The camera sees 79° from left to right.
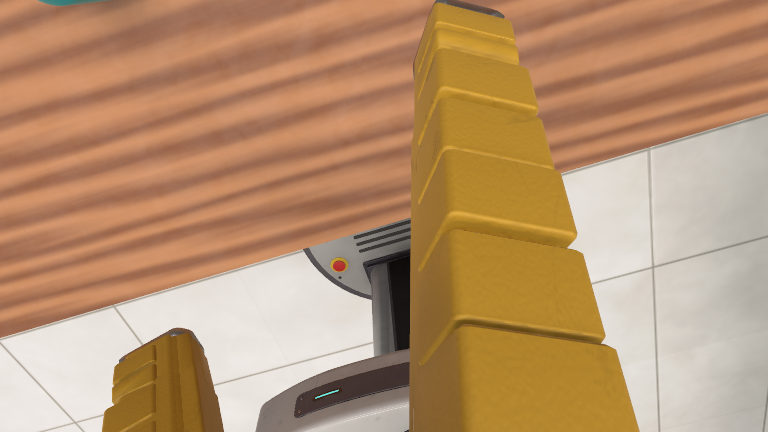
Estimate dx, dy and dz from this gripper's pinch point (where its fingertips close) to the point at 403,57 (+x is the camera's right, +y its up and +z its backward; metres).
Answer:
(0.021, 0.190, -0.357)

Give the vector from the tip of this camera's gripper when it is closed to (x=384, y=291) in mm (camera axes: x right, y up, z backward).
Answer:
(1, -162, -988)

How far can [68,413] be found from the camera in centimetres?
180.5

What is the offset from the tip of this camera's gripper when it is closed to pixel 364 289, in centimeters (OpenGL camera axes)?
(-5.4, -18.3, -115.2)

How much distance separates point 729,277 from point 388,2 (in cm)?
175.0

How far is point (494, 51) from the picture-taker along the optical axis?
0.278 ft

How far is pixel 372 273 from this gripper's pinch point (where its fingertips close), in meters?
1.09

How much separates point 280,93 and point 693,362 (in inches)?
79.38

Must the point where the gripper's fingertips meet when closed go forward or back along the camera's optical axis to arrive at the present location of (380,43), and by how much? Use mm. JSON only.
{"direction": "forward", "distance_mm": 349}

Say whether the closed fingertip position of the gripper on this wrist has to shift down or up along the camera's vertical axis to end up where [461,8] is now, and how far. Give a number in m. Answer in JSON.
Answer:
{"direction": "up", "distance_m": 0.062}

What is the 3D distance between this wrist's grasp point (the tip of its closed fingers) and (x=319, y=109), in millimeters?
410

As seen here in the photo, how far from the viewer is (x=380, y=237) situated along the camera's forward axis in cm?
121.5

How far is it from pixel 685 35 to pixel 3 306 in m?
0.90

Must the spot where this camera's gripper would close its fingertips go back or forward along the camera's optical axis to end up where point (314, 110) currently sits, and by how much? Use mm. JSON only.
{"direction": "forward", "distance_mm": 379}

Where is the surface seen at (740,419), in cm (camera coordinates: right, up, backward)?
(154.5, -88.2, -201.6)

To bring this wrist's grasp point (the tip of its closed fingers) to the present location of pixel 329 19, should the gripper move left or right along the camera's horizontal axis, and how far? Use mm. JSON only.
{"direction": "left", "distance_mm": 56}

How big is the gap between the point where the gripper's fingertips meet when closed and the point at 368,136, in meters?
0.41

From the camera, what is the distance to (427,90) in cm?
8.0

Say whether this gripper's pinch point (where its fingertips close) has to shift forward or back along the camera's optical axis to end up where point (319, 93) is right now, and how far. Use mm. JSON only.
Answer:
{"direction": "forward", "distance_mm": 370}

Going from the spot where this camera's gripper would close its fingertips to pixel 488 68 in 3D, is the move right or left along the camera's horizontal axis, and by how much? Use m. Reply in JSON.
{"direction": "right", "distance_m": 0.018}
